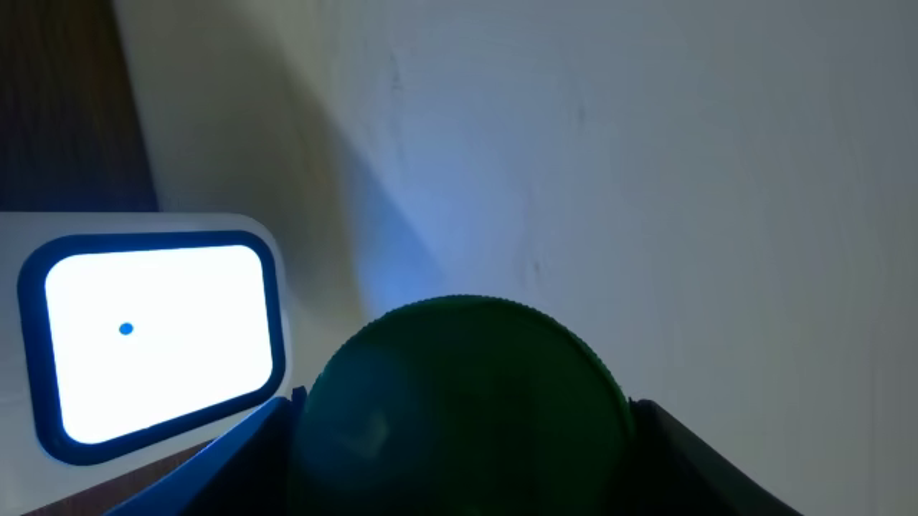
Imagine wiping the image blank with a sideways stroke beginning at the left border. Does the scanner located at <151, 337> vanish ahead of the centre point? yes
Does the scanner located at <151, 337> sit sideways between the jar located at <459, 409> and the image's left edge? yes
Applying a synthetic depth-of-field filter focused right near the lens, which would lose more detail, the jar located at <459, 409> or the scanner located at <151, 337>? the scanner
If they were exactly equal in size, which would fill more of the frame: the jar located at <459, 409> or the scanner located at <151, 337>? the jar
